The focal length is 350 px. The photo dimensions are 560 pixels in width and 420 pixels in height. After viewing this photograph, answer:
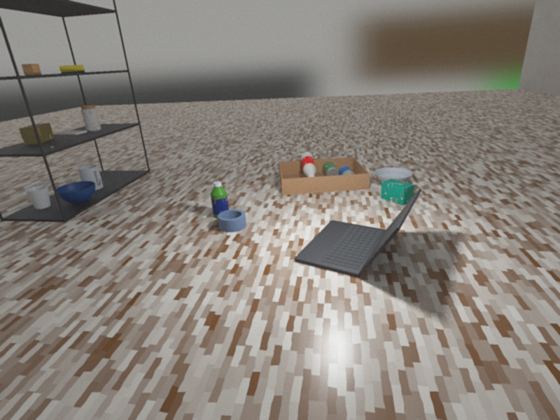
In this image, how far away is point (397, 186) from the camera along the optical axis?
1.40 metres

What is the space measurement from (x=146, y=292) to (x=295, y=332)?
0.43m

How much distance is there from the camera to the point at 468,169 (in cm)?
178.6

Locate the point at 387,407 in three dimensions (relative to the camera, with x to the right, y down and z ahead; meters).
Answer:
(0.186, 0.341, 0.603)

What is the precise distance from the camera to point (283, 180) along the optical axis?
1.56 metres

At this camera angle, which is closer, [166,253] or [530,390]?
[530,390]

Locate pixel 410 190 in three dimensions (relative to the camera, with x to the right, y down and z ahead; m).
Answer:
(0.526, -0.078, 1.404)

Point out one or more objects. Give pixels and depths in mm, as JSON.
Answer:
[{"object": "box", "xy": [397, 191], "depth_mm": 1408}, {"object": "bottle", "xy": [218, 199], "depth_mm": 1349}, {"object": "bowl", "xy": [393, 173], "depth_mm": 1712}]

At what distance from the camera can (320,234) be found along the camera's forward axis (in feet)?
3.88

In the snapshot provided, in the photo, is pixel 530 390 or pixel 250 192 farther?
pixel 250 192

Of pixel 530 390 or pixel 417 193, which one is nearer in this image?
pixel 530 390

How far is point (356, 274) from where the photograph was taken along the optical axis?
96.0 centimetres

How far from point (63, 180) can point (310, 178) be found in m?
1.45

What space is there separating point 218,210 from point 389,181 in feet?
2.36

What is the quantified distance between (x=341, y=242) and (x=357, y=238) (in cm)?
5.9

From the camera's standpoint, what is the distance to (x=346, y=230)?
120.2 cm

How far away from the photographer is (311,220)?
4.327ft

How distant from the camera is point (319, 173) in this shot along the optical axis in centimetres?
184.4
